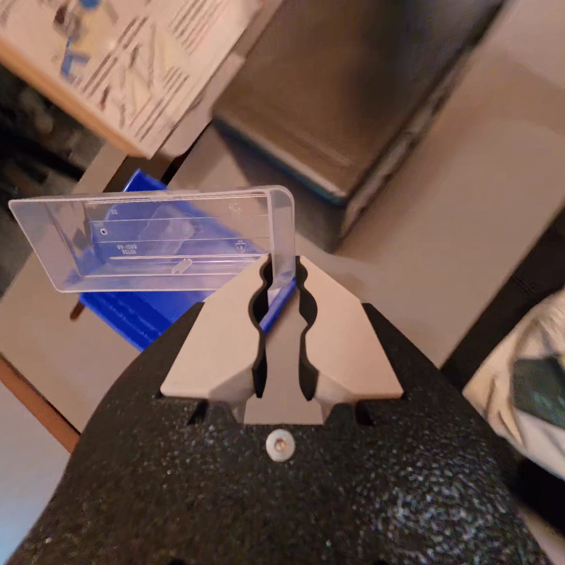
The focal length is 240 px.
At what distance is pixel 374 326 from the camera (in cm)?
8.6

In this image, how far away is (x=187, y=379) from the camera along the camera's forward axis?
6.7cm

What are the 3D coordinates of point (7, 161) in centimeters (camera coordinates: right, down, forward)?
(-160.7, -70.9, 138.5)

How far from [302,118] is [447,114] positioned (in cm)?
34.3

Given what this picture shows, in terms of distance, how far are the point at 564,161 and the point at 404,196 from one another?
23.2cm

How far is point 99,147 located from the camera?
1.334 meters

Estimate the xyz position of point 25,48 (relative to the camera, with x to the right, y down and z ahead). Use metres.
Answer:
(-0.272, -0.248, 0.251)

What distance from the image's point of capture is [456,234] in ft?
1.235

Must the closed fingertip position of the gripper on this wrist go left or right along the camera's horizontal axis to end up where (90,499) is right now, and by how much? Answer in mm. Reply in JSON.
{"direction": "left", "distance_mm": 36}

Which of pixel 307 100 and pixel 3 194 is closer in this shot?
pixel 307 100

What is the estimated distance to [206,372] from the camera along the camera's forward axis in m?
0.069

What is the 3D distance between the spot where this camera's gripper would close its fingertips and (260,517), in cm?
12.5

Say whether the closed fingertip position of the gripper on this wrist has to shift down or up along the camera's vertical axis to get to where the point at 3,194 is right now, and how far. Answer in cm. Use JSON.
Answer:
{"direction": "up", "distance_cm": 50.1}

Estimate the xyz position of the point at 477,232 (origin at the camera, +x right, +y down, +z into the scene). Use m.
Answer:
(0.306, -0.078, 0.372)

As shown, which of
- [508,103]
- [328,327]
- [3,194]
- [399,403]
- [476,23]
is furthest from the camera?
[3,194]

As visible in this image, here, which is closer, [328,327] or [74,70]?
[328,327]

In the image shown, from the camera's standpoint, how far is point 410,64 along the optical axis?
19.3 cm

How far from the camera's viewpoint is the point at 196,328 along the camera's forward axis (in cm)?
8.4

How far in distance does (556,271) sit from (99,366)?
2.732 ft

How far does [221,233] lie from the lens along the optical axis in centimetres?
14.8

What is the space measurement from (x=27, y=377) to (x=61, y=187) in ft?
4.342

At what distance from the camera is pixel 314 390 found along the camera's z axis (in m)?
0.072

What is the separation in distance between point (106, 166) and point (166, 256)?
49.3cm

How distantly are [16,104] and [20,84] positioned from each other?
114 mm

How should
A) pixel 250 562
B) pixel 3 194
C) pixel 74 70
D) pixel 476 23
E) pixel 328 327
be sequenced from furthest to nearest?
pixel 3 194, pixel 74 70, pixel 476 23, pixel 328 327, pixel 250 562

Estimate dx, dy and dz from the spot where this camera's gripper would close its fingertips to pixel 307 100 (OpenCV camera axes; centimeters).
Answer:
(2.2, -14.3, 5.3)

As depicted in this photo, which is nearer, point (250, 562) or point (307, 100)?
point (250, 562)
